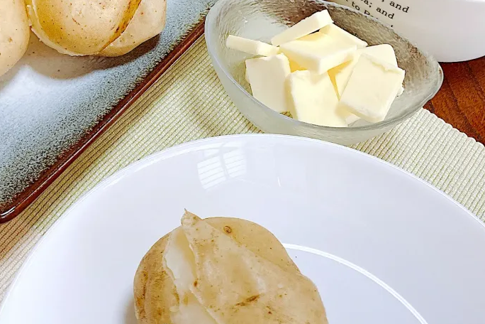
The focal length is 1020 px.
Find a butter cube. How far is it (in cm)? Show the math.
Position in the image: (318, 52)
Endpoints: (280, 50), (354, 52)
Size in pixels = √((354 - 280)² + (52 - 50)²) = 74 px
Real size ≈ 3.3 cm
Depth = focal length × real size / size in pixels = 1020 × 3.3 / 74 = 45.5 cm
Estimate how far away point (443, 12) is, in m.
0.467
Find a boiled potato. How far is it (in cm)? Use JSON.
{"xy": [230, 310], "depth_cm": 35.5}
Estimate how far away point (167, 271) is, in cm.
36.7
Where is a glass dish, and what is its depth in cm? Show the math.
Position in the image: (285, 15)
Endpoints: (204, 30), (434, 94)
Size in pixels = √((434 - 204)² + (94 - 30)²) = 239 px
Real size ≈ 11.1 cm
Depth = focal length × real size / size in pixels = 1020 × 11.1 / 239 = 47.4 cm
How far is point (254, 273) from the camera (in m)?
0.360
